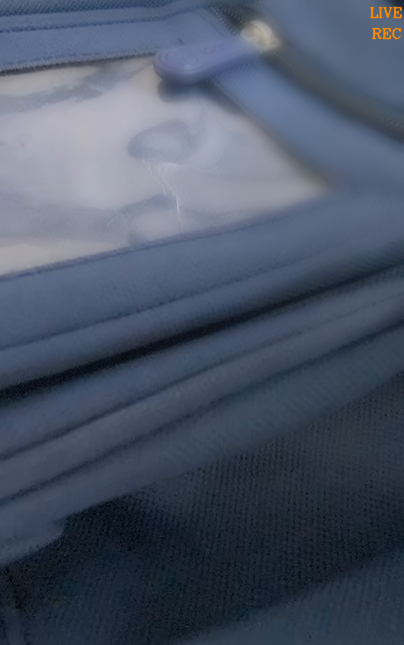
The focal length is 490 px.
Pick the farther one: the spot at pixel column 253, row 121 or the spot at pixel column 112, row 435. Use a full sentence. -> Of the pair the spot at pixel column 253, row 121 and the spot at pixel column 112, row 435, the one farther out is the spot at pixel column 253, row 121.
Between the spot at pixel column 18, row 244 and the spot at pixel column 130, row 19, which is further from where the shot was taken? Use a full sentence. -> Comparing the spot at pixel column 130, row 19 with the spot at pixel column 18, row 244, the object at greater depth is the spot at pixel column 130, row 19.
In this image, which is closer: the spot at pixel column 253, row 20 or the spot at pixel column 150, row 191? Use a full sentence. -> Between the spot at pixel column 150, row 191 and the spot at pixel column 253, row 20, the nearer to the camera turns out to be the spot at pixel column 150, row 191.
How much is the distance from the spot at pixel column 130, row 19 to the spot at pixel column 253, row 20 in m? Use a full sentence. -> Between the spot at pixel column 130, row 19 and the spot at pixel column 253, row 20, the distance is 0.037 m.
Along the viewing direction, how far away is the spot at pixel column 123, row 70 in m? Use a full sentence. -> The spot at pixel column 123, row 70 sits 0.138 m from the camera.
